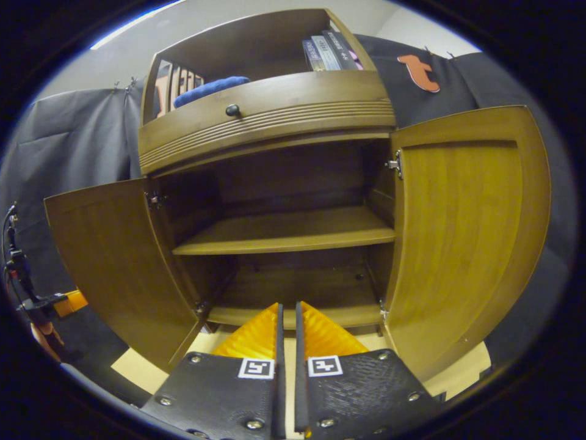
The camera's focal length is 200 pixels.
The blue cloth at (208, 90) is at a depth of 296 millimeters.
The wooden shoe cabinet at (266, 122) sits 286 millimeters from the camera.
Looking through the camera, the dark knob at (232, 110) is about 272 millimeters away.
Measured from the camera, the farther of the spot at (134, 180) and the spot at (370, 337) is the spot at (370, 337).
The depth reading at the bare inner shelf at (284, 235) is 439 millimeters.
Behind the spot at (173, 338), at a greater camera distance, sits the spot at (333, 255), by 414 millimeters.
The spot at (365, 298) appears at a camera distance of 524 millimeters.
